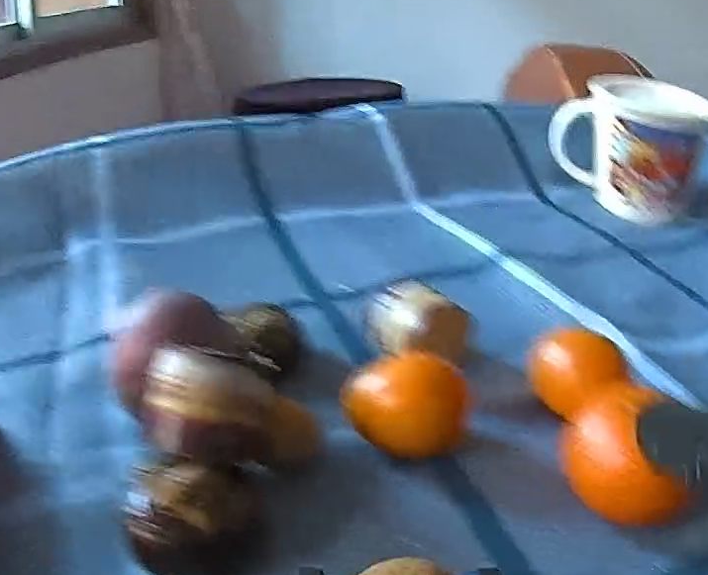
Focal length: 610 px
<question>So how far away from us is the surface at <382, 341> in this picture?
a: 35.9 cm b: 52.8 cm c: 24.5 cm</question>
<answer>c</answer>
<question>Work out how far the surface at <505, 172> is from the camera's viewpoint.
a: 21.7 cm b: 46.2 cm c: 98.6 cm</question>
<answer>b</answer>
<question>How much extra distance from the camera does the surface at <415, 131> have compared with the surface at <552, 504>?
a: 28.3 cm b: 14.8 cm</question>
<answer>a</answer>
